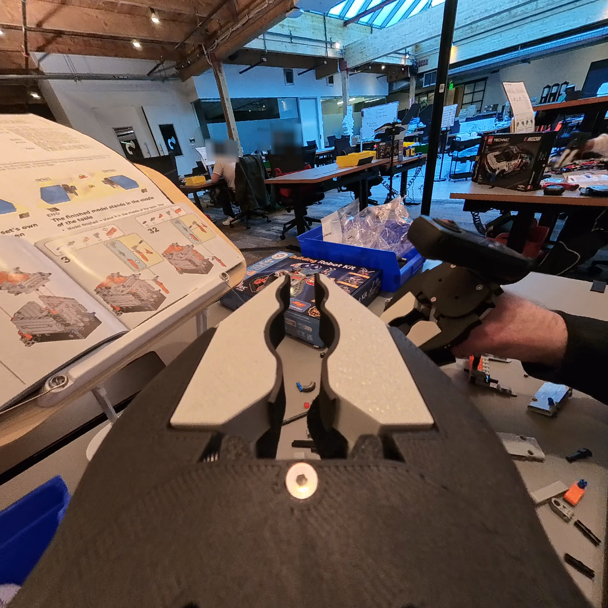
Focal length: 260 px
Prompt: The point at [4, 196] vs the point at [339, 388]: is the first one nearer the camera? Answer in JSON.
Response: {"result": false}

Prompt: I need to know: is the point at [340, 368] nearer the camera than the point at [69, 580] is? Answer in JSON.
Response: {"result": false}

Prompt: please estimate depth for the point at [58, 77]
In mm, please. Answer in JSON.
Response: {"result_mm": 4719}

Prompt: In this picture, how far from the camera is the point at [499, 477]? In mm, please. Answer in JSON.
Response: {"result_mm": 53}

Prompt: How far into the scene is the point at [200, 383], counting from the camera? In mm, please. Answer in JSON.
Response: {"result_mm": 73}

